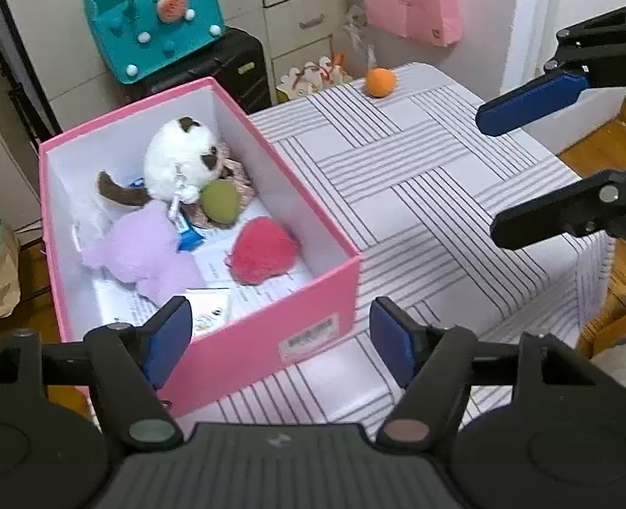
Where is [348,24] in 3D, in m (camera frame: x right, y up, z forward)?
(0.136, 0.788, 1.351)

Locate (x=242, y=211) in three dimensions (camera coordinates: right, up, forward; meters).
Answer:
(-0.074, 0.045, 0.451)

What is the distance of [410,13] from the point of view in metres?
1.05

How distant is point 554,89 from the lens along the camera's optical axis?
165 millimetres

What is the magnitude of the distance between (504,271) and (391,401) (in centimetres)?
17.2

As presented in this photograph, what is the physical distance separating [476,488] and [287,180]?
0.32 meters

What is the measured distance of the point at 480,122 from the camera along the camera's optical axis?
0.631ft

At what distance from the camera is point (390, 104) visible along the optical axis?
22.49 inches

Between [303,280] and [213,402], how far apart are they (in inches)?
5.40

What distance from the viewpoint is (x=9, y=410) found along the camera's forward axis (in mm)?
57

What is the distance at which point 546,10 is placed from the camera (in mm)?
866

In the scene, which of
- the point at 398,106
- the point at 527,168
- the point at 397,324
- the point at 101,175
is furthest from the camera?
the point at 398,106

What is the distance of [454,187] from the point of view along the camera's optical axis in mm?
470

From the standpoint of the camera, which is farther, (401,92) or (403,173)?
(401,92)

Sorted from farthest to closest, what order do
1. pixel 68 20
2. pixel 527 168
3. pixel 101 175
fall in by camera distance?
1. pixel 68 20
2. pixel 527 168
3. pixel 101 175

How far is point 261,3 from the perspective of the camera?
1138mm

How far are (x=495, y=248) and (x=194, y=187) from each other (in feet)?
1.01

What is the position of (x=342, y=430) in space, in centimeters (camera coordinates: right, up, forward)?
(0.5, -2.8, 6.4)

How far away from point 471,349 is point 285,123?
0.50 m

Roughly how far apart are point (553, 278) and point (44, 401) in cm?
43.7

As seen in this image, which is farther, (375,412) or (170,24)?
(170,24)

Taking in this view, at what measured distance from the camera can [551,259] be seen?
40.5 cm

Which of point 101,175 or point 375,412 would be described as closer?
point 375,412
